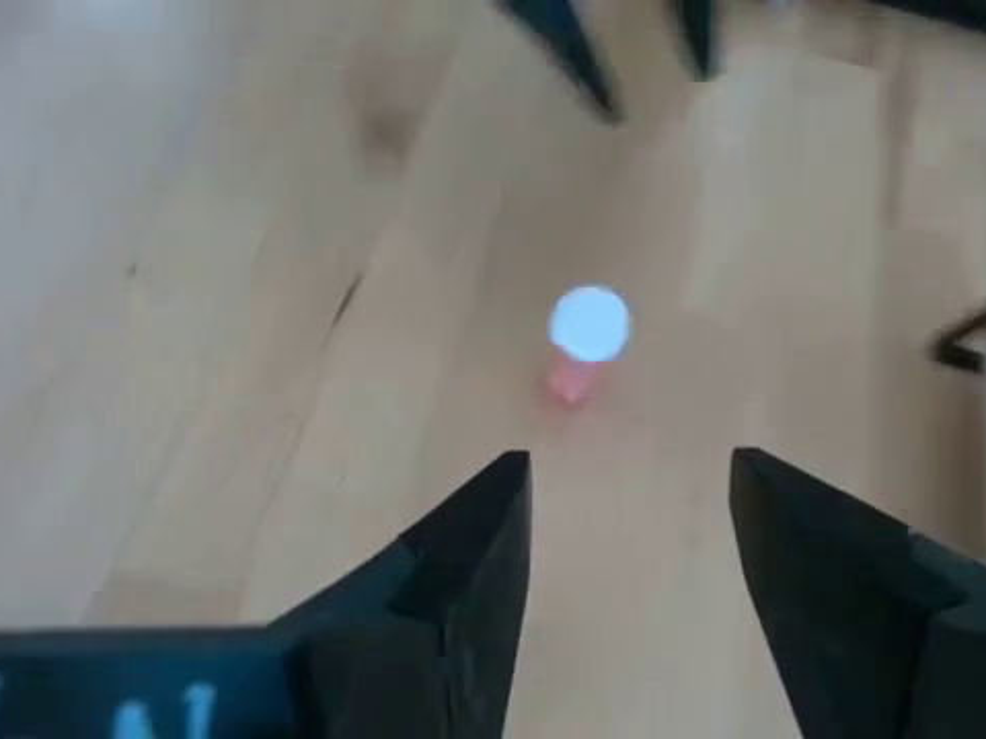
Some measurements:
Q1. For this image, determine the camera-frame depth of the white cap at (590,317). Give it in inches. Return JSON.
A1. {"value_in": 9.1}

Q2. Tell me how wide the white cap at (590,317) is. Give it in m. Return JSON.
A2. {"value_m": 0.028}

